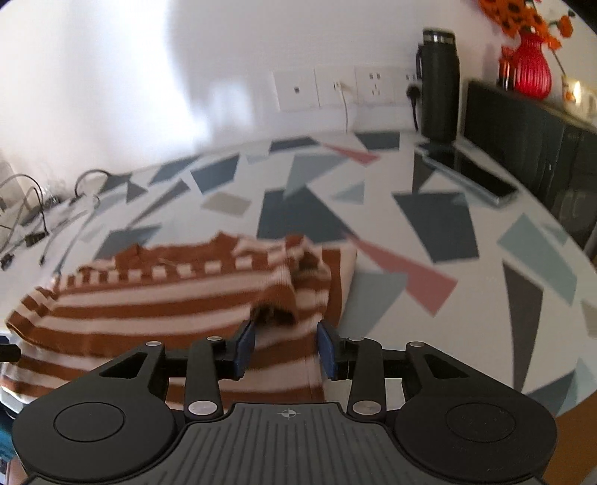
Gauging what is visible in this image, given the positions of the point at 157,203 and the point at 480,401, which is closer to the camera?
the point at 480,401

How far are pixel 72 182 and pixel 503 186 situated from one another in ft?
3.34

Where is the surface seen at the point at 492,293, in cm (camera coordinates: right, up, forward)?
(20.0, -3.1, 21.5)

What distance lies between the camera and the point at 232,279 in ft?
0.76

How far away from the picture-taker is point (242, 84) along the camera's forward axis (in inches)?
19.84

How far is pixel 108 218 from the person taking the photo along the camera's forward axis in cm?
46.0

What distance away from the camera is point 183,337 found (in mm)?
195

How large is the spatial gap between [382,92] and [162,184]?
1.647ft

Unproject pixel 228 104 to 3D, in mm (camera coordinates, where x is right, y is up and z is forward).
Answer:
(-121, 339, 532)

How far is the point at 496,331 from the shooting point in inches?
7.35

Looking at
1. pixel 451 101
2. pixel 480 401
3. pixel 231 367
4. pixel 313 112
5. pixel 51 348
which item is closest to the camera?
pixel 480 401

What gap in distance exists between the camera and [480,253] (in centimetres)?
25.5

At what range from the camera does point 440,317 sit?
0.21 meters

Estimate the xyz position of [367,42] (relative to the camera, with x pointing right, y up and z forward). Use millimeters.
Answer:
(171, 453, 432)

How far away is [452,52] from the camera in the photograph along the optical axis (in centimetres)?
34.9

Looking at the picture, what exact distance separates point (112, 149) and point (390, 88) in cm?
68.5

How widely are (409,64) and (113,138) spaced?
721 mm

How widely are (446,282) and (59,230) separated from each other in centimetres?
72.2

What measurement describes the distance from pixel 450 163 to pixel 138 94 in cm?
66.0

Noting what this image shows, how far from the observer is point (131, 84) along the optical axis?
481 mm

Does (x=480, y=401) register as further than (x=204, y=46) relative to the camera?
No

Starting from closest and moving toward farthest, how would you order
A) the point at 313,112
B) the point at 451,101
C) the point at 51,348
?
the point at 51,348 → the point at 451,101 → the point at 313,112

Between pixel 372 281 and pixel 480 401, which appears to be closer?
pixel 480 401
